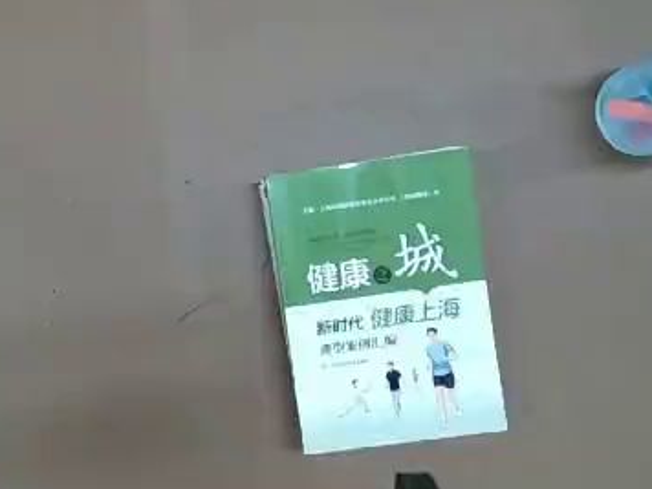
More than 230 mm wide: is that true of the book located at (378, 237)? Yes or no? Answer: no
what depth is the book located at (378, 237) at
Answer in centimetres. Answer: 59.8 cm
